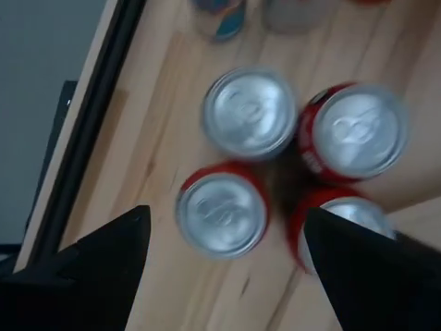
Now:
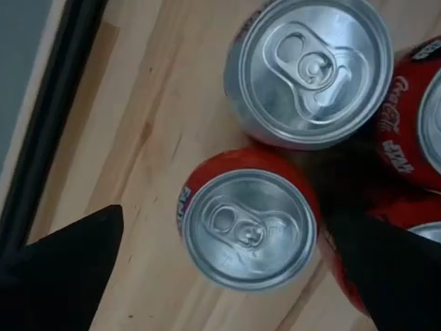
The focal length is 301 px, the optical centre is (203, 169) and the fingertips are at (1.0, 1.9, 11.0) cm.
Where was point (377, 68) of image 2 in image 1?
[287, 108]
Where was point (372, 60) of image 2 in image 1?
[284, 103]
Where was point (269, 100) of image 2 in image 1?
[228, 131]
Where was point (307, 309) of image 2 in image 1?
[291, 305]
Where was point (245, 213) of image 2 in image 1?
[219, 203]
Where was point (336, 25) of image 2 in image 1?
[260, 86]
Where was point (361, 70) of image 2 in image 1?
[279, 109]
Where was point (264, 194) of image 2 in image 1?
[230, 190]
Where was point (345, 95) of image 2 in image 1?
[272, 124]
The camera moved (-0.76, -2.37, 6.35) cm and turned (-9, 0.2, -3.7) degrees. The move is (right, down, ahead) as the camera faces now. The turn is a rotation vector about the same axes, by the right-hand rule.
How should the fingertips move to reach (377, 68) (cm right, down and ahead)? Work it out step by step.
Match in image 1: (287, 108)
Lens distortion: small
Corrected for the turn = (287, 108) rotated by (9, -0.2, 3.7) degrees = (295, 63)
Shift in x = 295 − 377 = -82 px
Pixels from centre = 295 − 203 = 92 px
Depth = (focal length × move right − pixels from centre × move ahead) / shift = (301 × (-0.76) − 92 × 6.35) / (-82) = (-228.76 − 584.2) / (-82) = -812.96 / (-82) = 9.9 cm
Right of the camera = (x − centre x) × depth / focal length = (377 − 203) × 9.9 / 301 = 5.7 cm
Down from the camera = (y − centre y) × depth / focal length = (68 − 169) × 9.9 / 301 = -3.3 cm
From the fingertips = (right, down, depth) − fingertips = (5.7, -3.3, 9.9) − (1.0, 1.9, 11.0) = (4.7, -5.2, -1.1) cm
Between the fingers? no
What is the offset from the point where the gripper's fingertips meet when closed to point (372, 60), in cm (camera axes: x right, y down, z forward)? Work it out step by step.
Match in image 1: (284, 103)
Lens distortion: small
Corrected for the turn = (284, 103) rotated by (9, -0.2, 3.7) degrees = (293, 57)
Shift in x = 293 − 372 = -79 px
Pixels from centre = 293 − 203 = 90 px
Depth = (focal length × move right − pixels from centre × move ahead) / shift = (301 × (-0.76) − 90 × 6.35) / (-79) = (-228.76 − 571.5) / (-79) = -800.26 / (-79) = 10.1 cm
Right of the camera = (x − centre x) × depth / focal length = (372 − 203) × 10.1 / 301 = 5.7 cm
Down from the camera = (y − centre y) × depth / focal length = (60 − 169) × 10.1 / 301 = -3.7 cm
From the fingertips = (right, down, depth) − fingertips = (5.7, -3.7, 10.1) − (1.0, 1.9, 11.0) = (4.7, -5.6, -0.9) cm
Between the fingers? no
